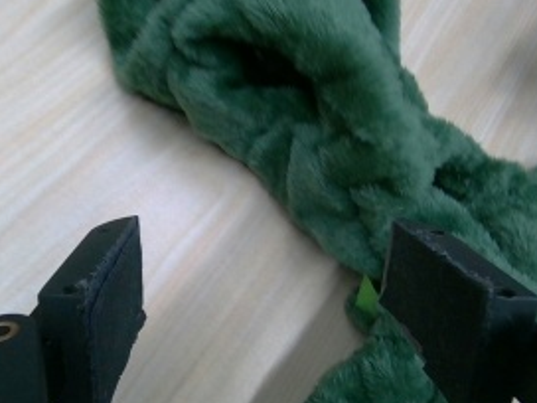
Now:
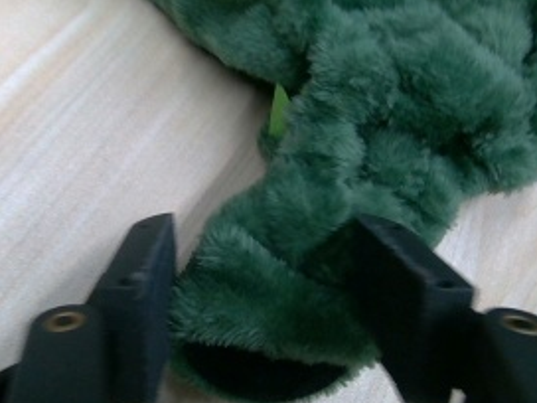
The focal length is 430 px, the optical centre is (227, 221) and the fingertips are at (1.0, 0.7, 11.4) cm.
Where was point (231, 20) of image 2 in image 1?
[335, 225]
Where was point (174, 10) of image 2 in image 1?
[289, 206]
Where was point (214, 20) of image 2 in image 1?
[320, 220]
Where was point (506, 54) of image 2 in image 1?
[532, 255]
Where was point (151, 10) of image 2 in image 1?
[267, 196]
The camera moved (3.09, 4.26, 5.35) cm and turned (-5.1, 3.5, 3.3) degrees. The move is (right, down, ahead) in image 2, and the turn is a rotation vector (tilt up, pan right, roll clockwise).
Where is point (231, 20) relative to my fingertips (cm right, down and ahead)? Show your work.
Same point in image 1: (335, 225)
Lens distortion: small
Without the rotation = (335, 225) rotated by (5.1, -3.5, -3.3) degrees = (307, 181)
Parallax in y = 181 - 20 = 161 px
Pixels from centre = 181 - 221 = -40 px
Depth = (focal length · move down - pixels from centre · move ahead) / parallax = (430 · 4.26 - (-40) · 5.35) / 161 = (1831.8 - (-214)) / 161 = 2045.8 / 161 = 12.7 cm
Right of the camera = (x - centre x) · depth / focal length = (231 - 227) · 12.7 / 430 = 0.1 cm
Down from the camera = (y - centre y) · depth / focal length = (20 - 221) · 12.7 / 430 = -5.9 cm
From the fingertips = (right, down, depth) - fingertips = (0.1, -5.9, 12.7) - (1.0, 0.7, 11.4) = (-0.9, -6.6, 1.3) cm
Would the fingertips close on that exact spot? no
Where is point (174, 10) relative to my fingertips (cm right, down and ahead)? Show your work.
Same point in image 1: (289, 206)
Lens distortion: small
Without the rotation = (289, 206) rotated by (5.1, -3.5, -3.3) degrees = (261, 165)
Parallax in y = 165 - 10 = 155 px
Pixels from centre = 165 - 221 = -56 px
Depth = (focal length · move down - pixels from centre · move ahead) / parallax = (430 · 4.26 - (-56) · 5.35) / 155 = (1831.8 - (-299.6)) / 155 = 2131.4 / 155 = 13.8 cm
Right of the camera = (x - centre x) · depth / focal length = (174 - 227) · 13.8 / 430 = -1.7 cm
Down from the camera = (y - centre y) · depth / focal length = (10 - 221) · 13.8 / 430 = -6.8 cm
From the fingertips = (right, down, depth) - fingertips = (-1.7, -6.8, 13.8) - (1.0, 0.7, 11.4) = (-2.7, -7.5, 2.4) cm
Would the fingertips close on that exact spot? no
